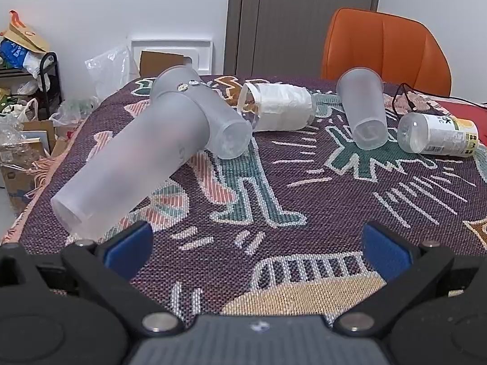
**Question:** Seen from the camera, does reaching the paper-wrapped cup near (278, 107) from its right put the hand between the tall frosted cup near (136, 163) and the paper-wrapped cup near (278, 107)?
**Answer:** no

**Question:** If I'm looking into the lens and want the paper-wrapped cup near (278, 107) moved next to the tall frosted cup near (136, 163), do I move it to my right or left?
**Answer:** right

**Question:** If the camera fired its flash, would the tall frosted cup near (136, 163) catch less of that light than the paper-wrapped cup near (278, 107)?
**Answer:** no

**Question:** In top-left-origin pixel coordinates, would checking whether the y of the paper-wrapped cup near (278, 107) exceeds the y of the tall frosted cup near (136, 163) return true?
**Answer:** no

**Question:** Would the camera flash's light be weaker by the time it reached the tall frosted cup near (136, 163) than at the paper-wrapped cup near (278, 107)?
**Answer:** no

